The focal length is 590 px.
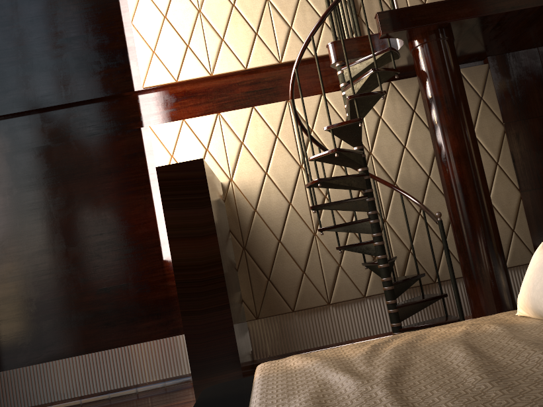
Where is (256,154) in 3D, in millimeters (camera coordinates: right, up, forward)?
(-128, 419, 4977)

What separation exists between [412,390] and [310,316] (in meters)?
3.15

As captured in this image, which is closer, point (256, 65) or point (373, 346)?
point (373, 346)

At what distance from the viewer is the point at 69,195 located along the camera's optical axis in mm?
4989

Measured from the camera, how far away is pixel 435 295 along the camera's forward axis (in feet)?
14.5

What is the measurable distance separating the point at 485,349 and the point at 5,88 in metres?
4.54

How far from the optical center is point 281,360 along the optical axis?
2680mm

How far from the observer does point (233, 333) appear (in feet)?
12.0

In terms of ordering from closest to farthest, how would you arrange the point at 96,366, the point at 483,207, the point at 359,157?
1. the point at 483,207
2. the point at 359,157
3. the point at 96,366

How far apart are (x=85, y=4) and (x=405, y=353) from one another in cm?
429

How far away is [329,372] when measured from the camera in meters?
2.17

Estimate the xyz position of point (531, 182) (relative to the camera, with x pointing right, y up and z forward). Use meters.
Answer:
(2.22, 0.18, 4.93)

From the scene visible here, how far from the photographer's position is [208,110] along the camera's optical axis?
5.12m

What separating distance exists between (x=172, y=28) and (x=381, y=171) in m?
2.19

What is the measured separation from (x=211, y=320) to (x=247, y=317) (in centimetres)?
123

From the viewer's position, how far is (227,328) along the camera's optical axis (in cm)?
365

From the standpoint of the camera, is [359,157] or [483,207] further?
[359,157]

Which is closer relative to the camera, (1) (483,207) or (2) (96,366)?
(1) (483,207)

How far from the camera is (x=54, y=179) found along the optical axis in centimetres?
500

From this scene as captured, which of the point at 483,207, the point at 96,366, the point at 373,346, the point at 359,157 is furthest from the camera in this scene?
the point at 96,366

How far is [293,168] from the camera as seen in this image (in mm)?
4967

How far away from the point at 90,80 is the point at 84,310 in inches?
76.8

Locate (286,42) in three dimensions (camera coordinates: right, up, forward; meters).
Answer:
(0.13, 1.41, 5.08)
